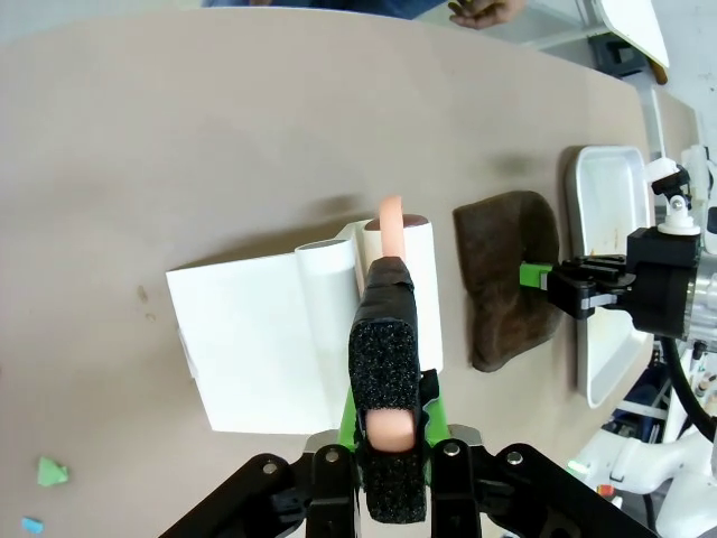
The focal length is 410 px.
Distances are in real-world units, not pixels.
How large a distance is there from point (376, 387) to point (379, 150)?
222 mm

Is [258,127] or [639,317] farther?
[639,317]

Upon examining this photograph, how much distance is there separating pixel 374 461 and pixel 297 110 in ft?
0.721

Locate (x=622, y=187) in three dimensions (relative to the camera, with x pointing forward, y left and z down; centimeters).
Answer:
(55.8, -43.0, -14.2)

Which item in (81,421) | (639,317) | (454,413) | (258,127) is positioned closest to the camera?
(81,421)

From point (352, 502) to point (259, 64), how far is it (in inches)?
9.70

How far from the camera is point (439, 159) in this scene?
1.061 feet

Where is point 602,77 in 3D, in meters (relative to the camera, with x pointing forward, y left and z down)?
(0.526, -0.396, -0.320)

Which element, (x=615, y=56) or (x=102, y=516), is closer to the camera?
(x=102, y=516)

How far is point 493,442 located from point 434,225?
247mm

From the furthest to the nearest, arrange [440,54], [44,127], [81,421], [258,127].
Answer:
[440,54] > [258,127] > [81,421] > [44,127]

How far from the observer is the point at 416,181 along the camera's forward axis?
12.21 inches

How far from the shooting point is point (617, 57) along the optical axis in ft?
7.651

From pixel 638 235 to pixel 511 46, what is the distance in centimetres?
24.8

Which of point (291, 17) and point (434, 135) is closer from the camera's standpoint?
point (291, 17)

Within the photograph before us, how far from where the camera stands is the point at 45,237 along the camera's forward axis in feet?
0.566

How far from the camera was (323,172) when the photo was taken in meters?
0.265

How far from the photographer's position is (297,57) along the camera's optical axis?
0.806 ft

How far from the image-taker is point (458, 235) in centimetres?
34.0

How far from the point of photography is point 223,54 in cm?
21.8

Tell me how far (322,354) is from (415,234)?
95 mm

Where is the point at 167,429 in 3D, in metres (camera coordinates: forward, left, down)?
(0.217, 0.116, 0.094)

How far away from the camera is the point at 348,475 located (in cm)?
9.1
